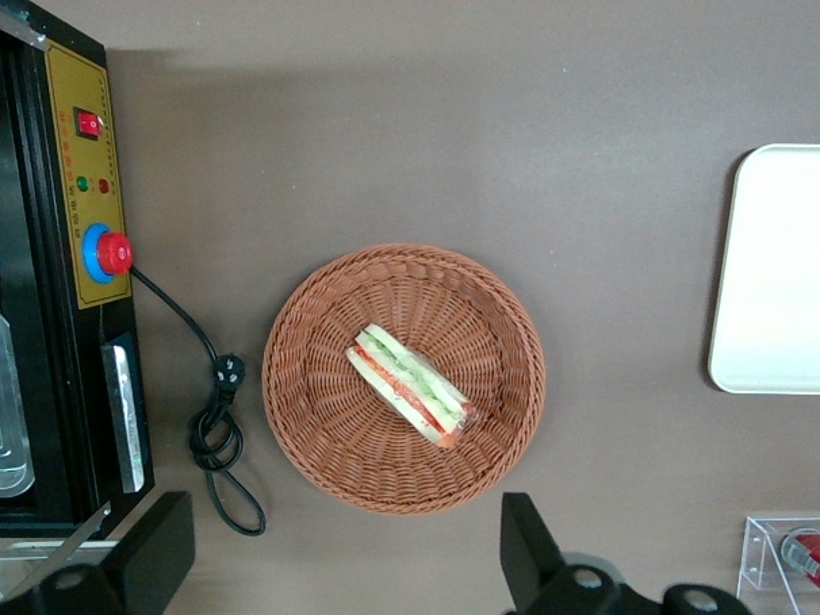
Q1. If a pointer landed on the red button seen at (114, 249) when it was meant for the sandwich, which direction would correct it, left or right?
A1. Right.

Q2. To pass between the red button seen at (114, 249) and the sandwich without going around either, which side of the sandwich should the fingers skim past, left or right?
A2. Left.

